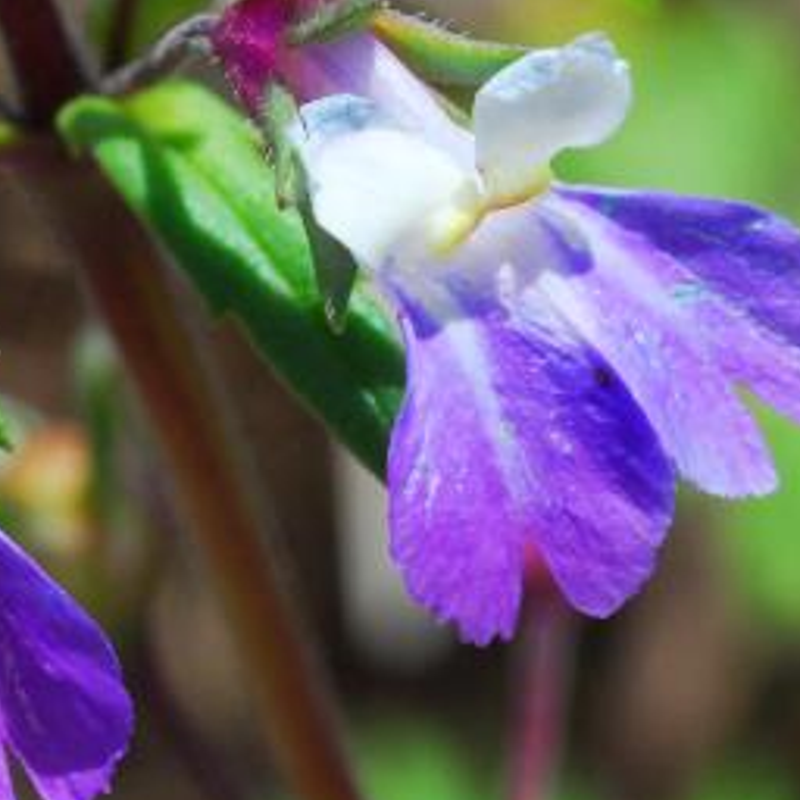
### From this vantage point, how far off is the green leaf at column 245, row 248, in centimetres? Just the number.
10.8

